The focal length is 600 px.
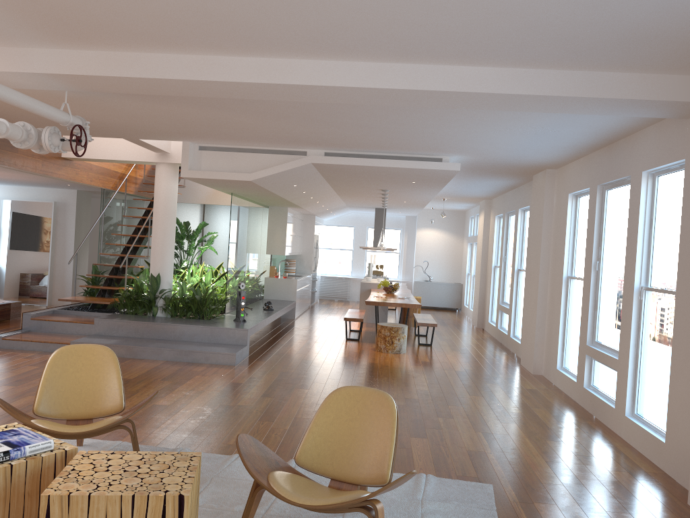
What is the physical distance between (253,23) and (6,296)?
10.7 meters

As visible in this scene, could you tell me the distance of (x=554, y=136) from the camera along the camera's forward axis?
574 centimetres

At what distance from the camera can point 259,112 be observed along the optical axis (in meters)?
5.46

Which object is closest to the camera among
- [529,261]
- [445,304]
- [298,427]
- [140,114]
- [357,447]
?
[357,447]

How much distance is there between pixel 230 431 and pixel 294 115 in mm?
2833

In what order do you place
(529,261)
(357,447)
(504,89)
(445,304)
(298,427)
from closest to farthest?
(357,447) → (504,89) → (298,427) → (529,261) → (445,304)

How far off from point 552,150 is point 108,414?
5052 mm

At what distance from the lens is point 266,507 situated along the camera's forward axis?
11.2 feet

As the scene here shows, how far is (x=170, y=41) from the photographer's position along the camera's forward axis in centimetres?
391

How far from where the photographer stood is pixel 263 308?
10.2 metres

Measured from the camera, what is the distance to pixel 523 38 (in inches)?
137

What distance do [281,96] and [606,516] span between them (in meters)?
3.57

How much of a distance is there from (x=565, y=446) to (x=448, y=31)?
3.43 metres

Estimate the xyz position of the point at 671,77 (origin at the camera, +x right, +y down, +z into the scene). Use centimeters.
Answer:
(217, -121, 397)

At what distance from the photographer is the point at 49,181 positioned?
1037 cm

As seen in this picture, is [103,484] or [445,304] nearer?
[103,484]

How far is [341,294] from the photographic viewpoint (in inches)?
679

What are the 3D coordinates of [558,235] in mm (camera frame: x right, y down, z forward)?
(2695, -302, 7551)

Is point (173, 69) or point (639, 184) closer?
point (173, 69)

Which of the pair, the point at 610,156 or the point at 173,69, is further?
the point at 610,156

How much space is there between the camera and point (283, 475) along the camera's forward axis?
2.95 metres

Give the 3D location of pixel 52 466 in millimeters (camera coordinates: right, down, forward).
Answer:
(-1312, 931, 2684)

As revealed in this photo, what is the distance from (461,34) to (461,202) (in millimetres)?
10200
